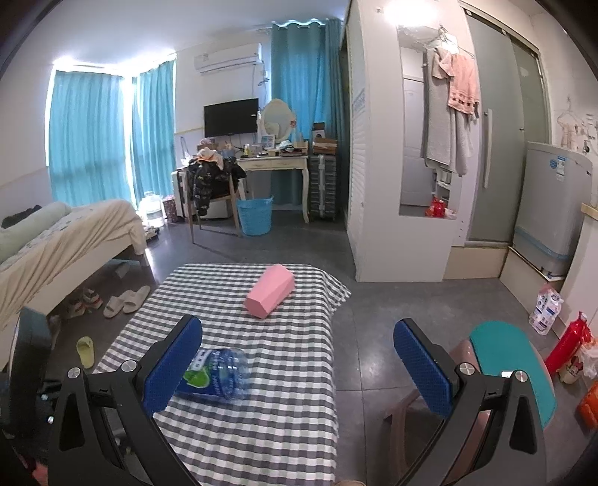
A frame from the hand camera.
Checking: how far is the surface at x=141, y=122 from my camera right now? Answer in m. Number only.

2.537

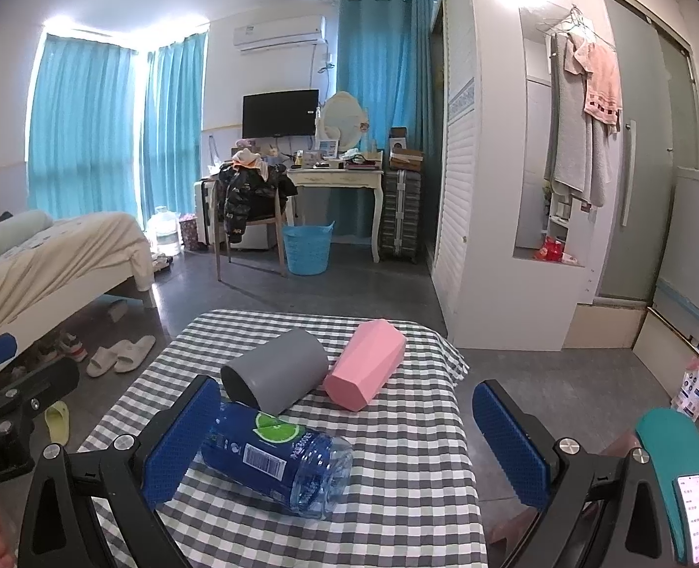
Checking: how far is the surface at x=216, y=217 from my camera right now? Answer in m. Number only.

1.746

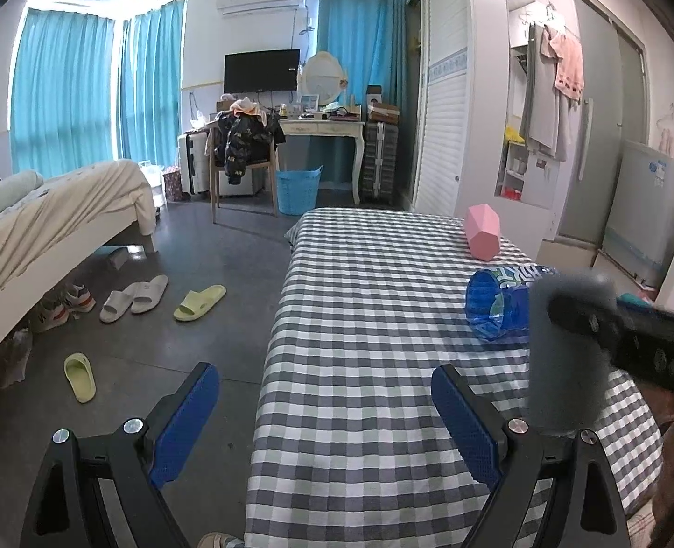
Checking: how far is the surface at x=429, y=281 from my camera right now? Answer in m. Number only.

0.333

